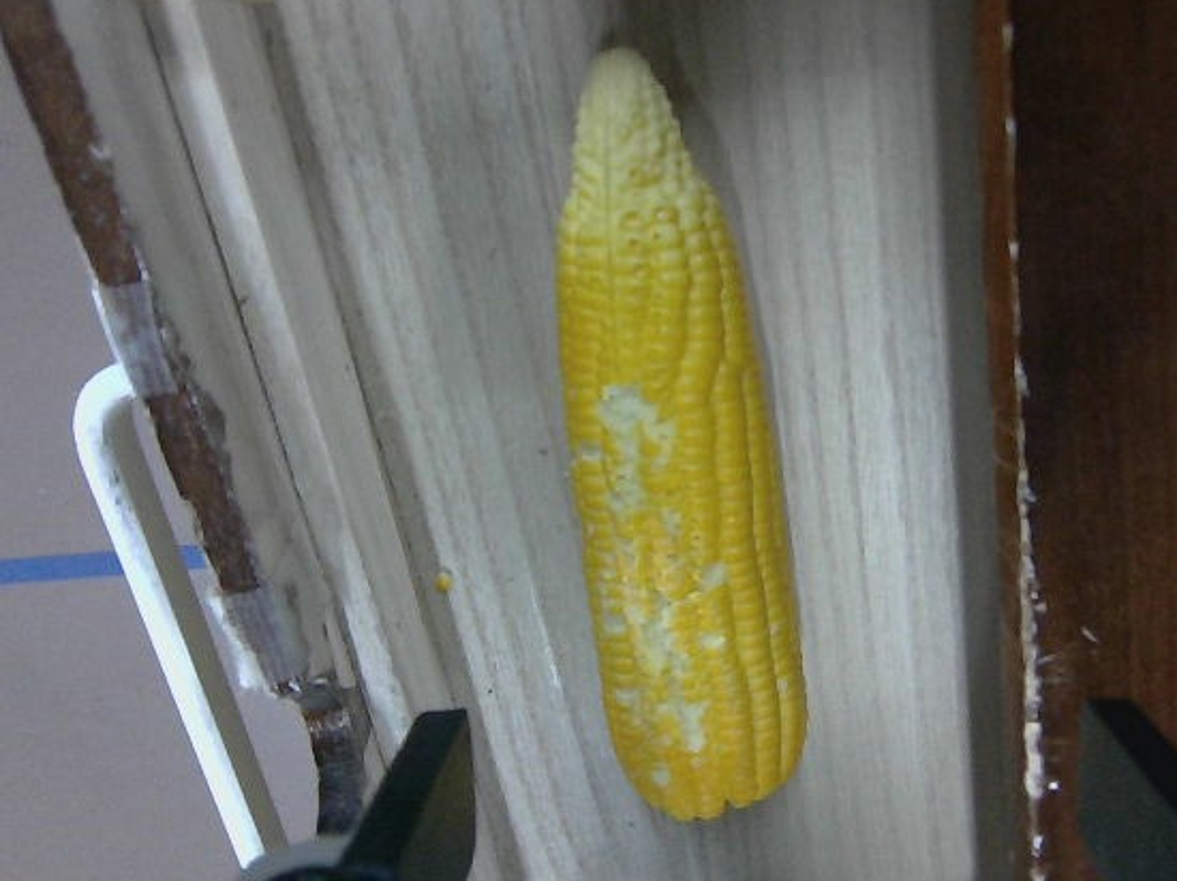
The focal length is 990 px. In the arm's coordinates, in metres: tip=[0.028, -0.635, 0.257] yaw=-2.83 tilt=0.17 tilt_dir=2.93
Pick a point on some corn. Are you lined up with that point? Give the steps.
Corn: pixel (668, 420)
Going straight down, the gripper lands at: (693, 540)
Error right in the image ≈ -0.006 m
Error up in the image ≈ 0.031 m
Image right, in the arm's axes = (cos(yaw), sin(yaw)) = (cos(-2.83), sin(-2.83)) = (-0.952, -0.307)
Image up, in the arm's axes = (-sin(yaw), cos(yaw)) = (0.307, -0.952)
Move = error right × image right + error up × image up = -0.006 × (-0.952, -0.307) + 0.031 × (0.307, -0.952) = (0.015, -0.028) m
New position = tip + move = (0.028, -0.635) + (0.015, -0.028) = (0.043, -0.663) m
Distance to move = √(0.015² + (-0.028)²) = 0.032 m
Lined up (within 0.02 m)? 0.032 ≥ 0.02, so no
